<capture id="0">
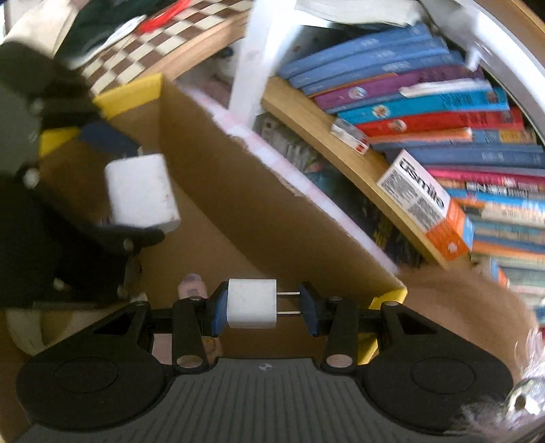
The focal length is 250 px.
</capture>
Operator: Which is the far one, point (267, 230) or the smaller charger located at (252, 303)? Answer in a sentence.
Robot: That would be point (267, 230).
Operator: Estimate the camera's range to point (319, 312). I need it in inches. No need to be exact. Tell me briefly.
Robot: Approximately 4 in.
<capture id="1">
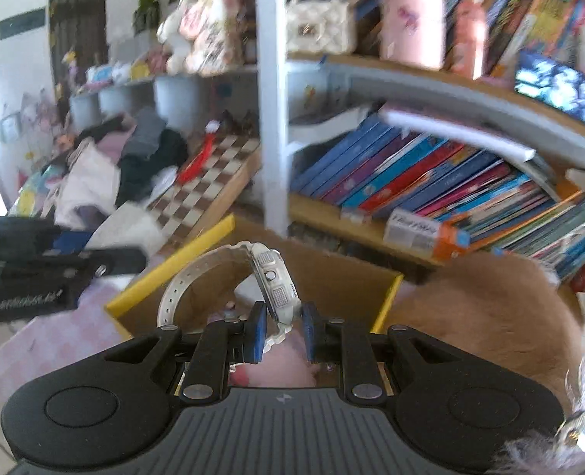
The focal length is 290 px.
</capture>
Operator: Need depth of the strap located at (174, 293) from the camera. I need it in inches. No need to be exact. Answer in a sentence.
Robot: The strap located at (174, 293) sits about 6 in away.
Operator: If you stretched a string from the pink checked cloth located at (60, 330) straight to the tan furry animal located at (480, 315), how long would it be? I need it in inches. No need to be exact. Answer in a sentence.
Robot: It comes to 22 in.
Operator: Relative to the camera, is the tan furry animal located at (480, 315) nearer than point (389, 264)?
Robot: Yes.
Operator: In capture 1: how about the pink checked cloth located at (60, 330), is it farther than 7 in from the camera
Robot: Yes.
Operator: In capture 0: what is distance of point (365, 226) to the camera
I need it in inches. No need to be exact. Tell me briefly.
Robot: About 15 in from the camera.
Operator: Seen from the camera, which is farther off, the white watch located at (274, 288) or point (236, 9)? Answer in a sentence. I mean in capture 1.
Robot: The more distant is point (236, 9).
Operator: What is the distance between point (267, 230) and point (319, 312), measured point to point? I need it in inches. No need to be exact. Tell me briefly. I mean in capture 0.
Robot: Best guess: 4 in.
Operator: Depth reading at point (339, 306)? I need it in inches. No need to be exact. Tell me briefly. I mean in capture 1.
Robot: Close to 14 in.
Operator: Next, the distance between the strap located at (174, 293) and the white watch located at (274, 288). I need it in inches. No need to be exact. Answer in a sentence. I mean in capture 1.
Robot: It comes to 3 in.
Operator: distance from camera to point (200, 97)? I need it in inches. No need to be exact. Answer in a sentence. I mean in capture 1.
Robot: Point (200, 97) sits about 30 in away.
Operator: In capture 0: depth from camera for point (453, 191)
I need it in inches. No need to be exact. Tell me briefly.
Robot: Roughly 10 in from the viewpoint.
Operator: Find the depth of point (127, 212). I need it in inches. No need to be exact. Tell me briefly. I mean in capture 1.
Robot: 7 in from the camera.
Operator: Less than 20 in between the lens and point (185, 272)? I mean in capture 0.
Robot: Yes.
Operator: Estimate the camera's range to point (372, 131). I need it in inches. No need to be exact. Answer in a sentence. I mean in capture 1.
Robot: Point (372, 131) sits about 18 in away.
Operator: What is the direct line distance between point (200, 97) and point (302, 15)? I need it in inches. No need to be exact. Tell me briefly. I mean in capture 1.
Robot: About 21 in apart.
